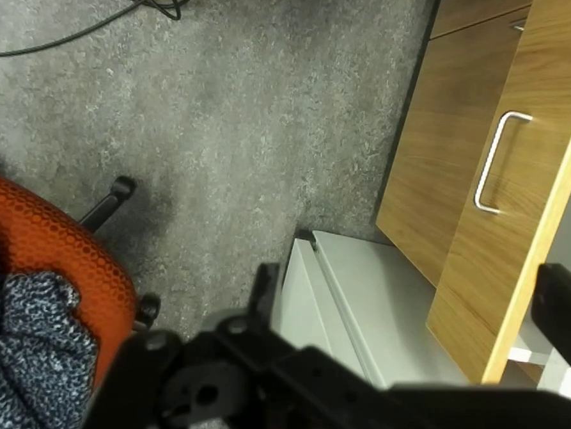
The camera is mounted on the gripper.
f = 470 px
Along the camera's viewing axis, the point at (398, 341) is 73.9 cm out.
Along the camera's viewing axis, the drawer seen at (535, 173) is 44.0 cm out.
Along the camera's viewing axis, the handle seen at (490, 157) is 47.6 cm out.
Along the camera's viewing axis, the point at (447, 95) is 86.3 cm out.
Along the camera's viewing axis, the point at (428, 164) is 88.9 cm out.
Along the camera's viewing axis, the point at (419, 171) is 92.8 cm out.
